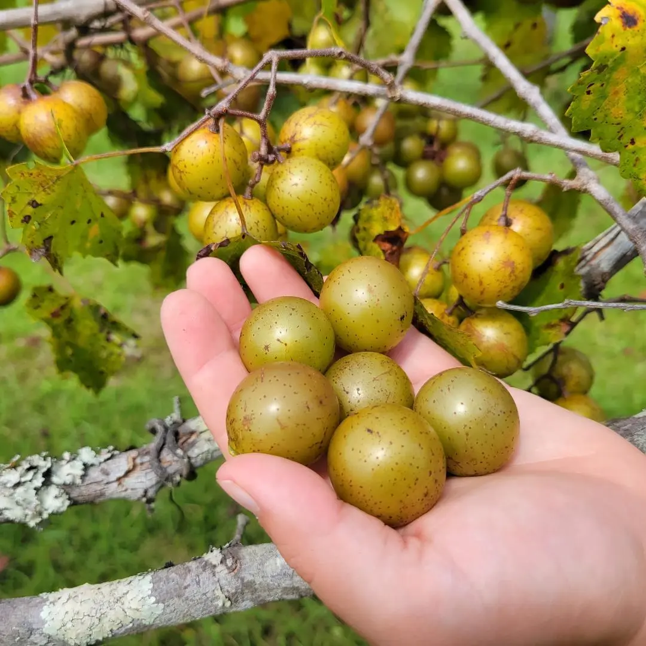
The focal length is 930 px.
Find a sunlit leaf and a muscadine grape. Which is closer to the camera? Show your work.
Sunlit leaf: at (82, 336), depth ≈ 33.3 cm
Muscadine grape: at (490, 265), depth ≈ 27.1 cm
Depths: 27.1 < 33.3
Closer to the camera: muscadine grape
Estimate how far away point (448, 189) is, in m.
0.37
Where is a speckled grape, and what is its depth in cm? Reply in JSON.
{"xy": [387, 463], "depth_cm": 23.2}
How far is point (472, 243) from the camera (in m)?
0.28
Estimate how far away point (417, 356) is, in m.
0.30
